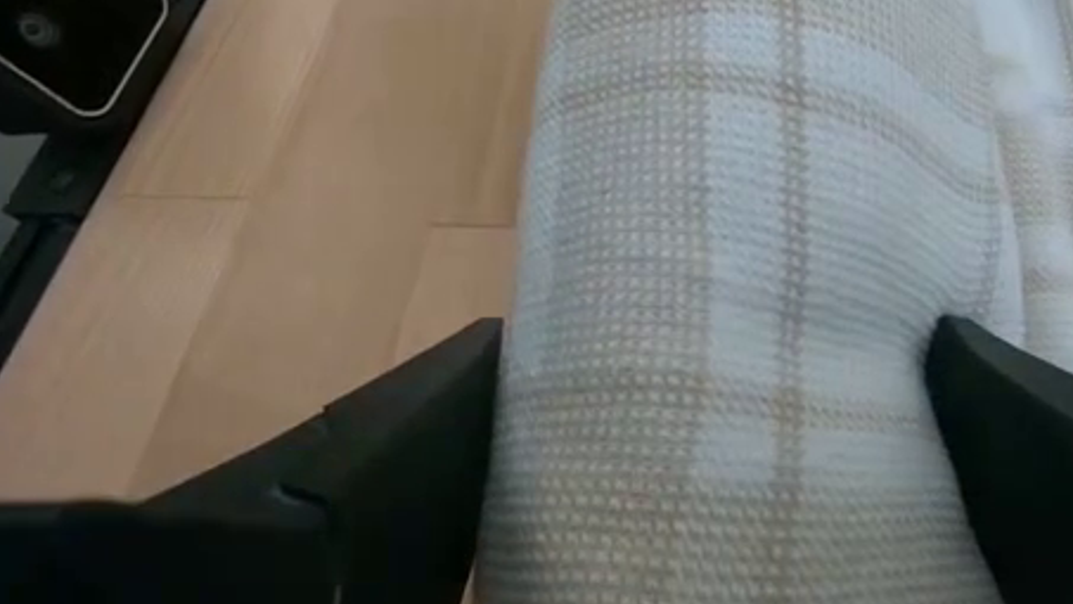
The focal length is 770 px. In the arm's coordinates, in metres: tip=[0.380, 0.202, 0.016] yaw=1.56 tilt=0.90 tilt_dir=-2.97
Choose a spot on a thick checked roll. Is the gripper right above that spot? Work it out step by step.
Thick checked roll: pixel (761, 214)
Spot straight below the gripper: (727, 347)
Error right in the picture: about 0.008 m
Error up in the picture: about 0.009 m
Picture right, in the arm's axes = (cos(yaw), sin(yaw)) = (cos(1.56), sin(1.56)) = (0.011, 1.000)
Picture up, in the arm's axes = (-sin(yaw), cos(yaw)) = (-1.000, 0.011)
Move = error right * picture right + error up * picture up = 0.008 * (0.011, 1.000) + 0.009 * (-1.000, 0.011) = (-0.009, 0.008) m
Target = tip + move = (0.380, 0.202) + (-0.009, 0.008) = (0.371, 0.210) m
Length of the move = sqrt((-0.009)^2 + 0.008^2) = 0.012 m
Lined up (within 0.02 m)? 0.012 < 0.02, so yes
